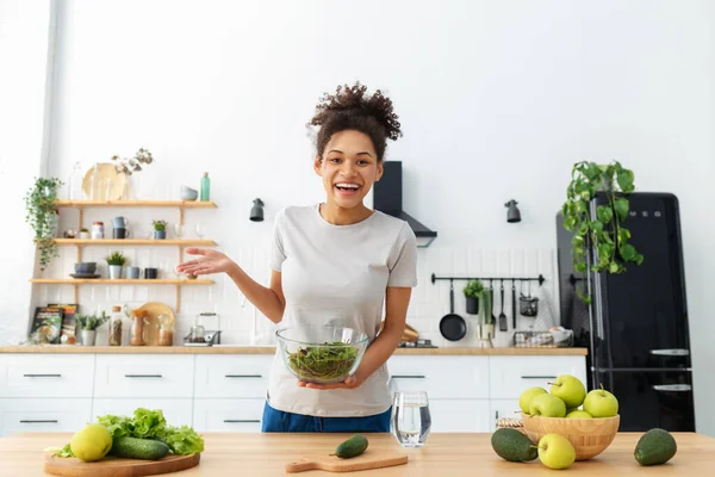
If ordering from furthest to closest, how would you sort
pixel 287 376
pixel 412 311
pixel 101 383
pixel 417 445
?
pixel 412 311, pixel 101 383, pixel 287 376, pixel 417 445

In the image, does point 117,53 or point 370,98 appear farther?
point 117,53

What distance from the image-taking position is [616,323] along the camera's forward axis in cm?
365

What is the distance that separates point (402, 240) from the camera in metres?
1.86

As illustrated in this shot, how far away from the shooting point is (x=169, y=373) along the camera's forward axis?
3.62m

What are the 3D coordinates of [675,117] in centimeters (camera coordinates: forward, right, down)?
(462, 224, -85)

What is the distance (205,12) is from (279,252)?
10.9 ft

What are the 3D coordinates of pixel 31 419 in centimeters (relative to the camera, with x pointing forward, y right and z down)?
(358, -178, 98)

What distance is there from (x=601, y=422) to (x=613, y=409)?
4 centimetres

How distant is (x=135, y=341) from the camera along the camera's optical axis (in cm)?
409

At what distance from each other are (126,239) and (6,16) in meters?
1.78

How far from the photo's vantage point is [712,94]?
467 cm

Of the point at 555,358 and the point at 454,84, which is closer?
the point at 555,358

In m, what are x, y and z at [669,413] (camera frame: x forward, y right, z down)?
(3.60, 1.71, 0.96)

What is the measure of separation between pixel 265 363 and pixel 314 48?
90.4 inches

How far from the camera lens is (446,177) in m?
4.50

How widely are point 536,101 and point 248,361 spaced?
2673 mm

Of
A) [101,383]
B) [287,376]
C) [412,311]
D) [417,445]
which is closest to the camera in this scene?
[417,445]

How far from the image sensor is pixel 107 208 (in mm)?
4422

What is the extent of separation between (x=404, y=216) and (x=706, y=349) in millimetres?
2220

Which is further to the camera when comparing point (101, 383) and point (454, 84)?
point (454, 84)

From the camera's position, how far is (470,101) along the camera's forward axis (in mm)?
4613

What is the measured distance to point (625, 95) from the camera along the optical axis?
4645 mm
